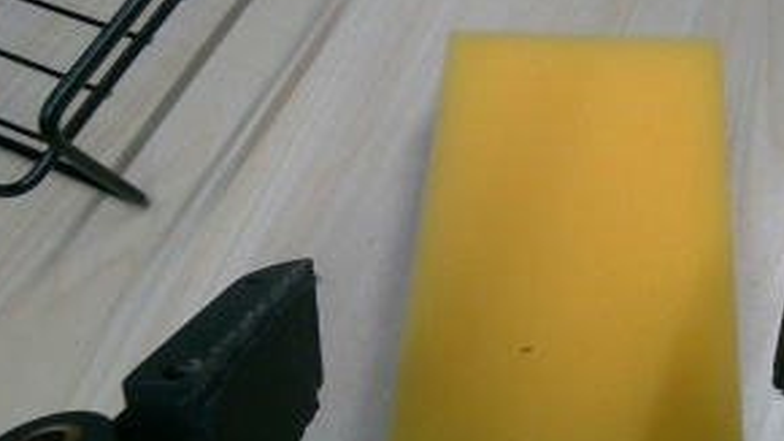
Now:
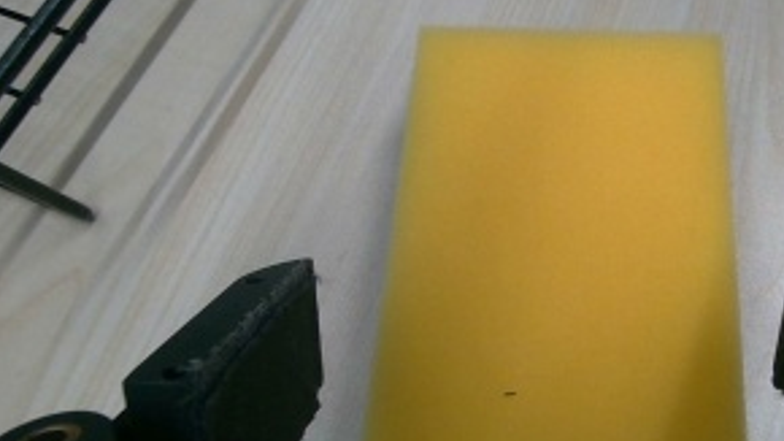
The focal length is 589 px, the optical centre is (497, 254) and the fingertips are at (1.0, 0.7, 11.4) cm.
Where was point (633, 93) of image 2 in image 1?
[640, 92]
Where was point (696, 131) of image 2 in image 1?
[696, 124]
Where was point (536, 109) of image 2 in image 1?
[552, 107]
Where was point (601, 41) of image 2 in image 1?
[612, 48]
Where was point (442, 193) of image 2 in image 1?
[466, 179]
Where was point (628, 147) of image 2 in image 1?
[634, 141]
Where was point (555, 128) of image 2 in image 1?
[568, 124]
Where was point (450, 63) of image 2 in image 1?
[474, 65]
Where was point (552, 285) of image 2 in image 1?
[563, 265]
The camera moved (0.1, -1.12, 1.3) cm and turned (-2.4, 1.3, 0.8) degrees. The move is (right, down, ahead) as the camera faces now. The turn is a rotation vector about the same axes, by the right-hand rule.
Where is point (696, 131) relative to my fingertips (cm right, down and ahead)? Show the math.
Match in image 1: (696, 124)
Lens distortion: small
Corrected for the turn = (696, 124) rotated by (2.4, -1.3, -0.8) degrees = (681, 96)
Shift in y = 96 - 131 = -35 px
Pixels from centre = 96 - 254 = -158 px
Depth = (focal length * move down - pixels from centre * move ahead) / shift = (589 * (-1.12) - (-158) * 1.3) / (-35) = (-659.68 - (-205.4)) / (-35) = -454.28 / (-35) = 13.0 cm
Right of the camera = (x - centre x) * depth / focal length = (696 - 497) * 13.0 / 589 = 4.4 cm
Down from the camera = (y - centre y) * depth / focal length = (131 - 254) * 13.0 / 589 = -2.7 cm
From the fingertips = (right, down, depth) - fingertips = (4.4, -2.7, 13.0) - (1.0, 0.7, 11.4) = (3.4, -3.4, 1.6) cm
Would closing now pinch that exact spot? no
